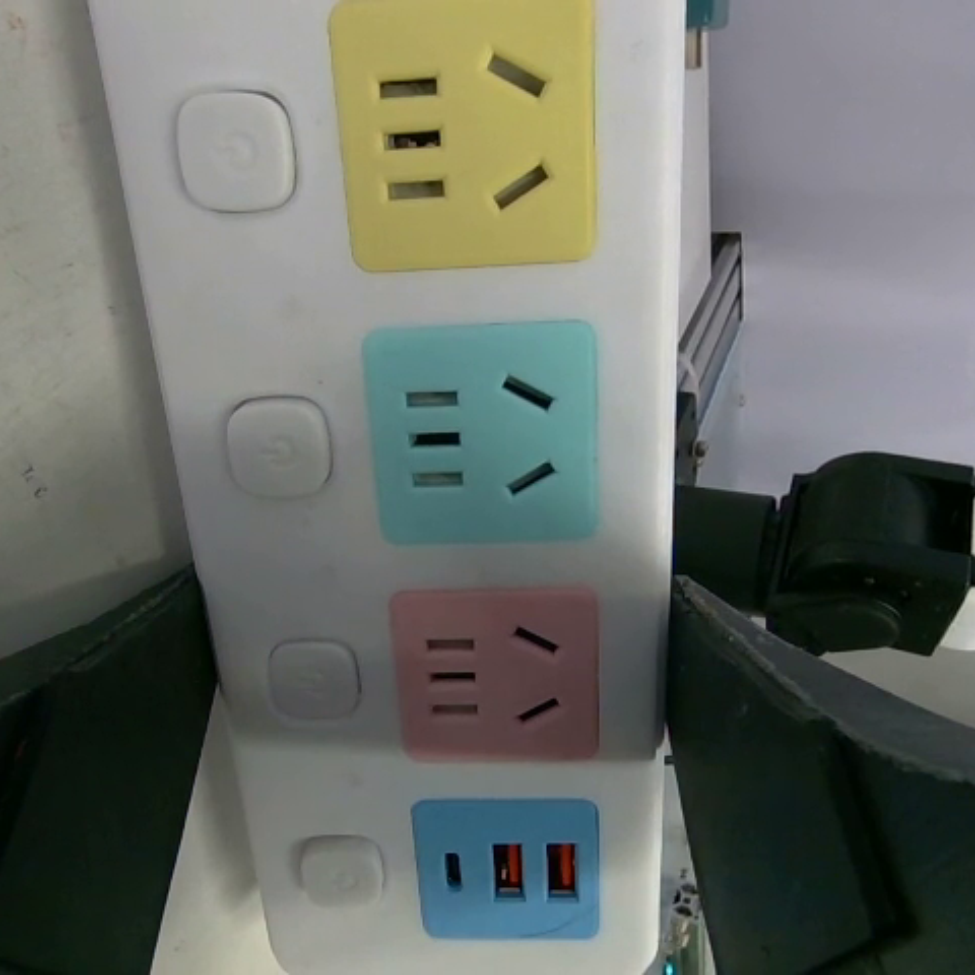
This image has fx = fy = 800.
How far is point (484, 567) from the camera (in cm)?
12.2
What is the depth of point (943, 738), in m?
0.07
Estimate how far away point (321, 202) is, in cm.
10.5
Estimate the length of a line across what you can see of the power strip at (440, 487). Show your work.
Actual size ≈ 7.4 cm
Edge pixels: (181, 487), (671, 487)
Size in the image = 671 − 181 = 490 px
